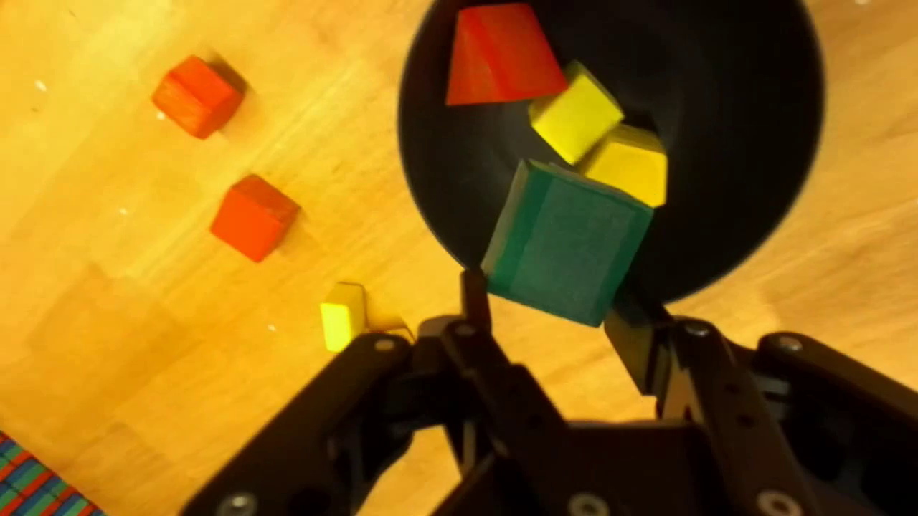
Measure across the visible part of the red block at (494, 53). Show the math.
Physical size ≈ 4.6 cm
Endpoints: (451, 56), (551, 50)
Size in the image = √((551 - 451)² + (56 - 50)²) = 100 px
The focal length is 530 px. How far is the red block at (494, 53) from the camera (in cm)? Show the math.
Distance = focal length × physical size / size in the image = 530 × 4.6 / 100 = 24.4 cm
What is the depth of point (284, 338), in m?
0.393
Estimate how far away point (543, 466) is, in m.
0.075
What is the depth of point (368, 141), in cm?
30.9
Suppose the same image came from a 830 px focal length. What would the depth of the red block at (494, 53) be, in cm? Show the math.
Distance = focal length × physical size / size in the image = 830 × 4.6 / 100 = 38.2 cm
